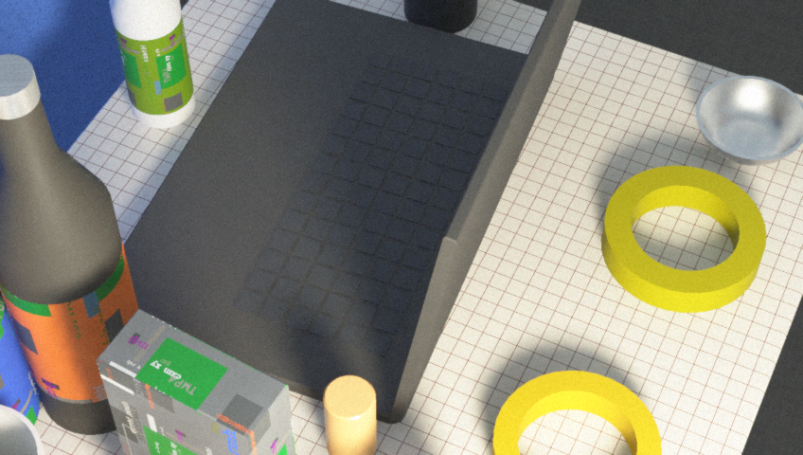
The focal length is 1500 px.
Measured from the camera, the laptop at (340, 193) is 1.090m away.
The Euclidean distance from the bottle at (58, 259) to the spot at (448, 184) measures 0.348m.
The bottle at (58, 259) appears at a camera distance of 0.834m.
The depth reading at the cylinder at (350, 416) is 0.920m.
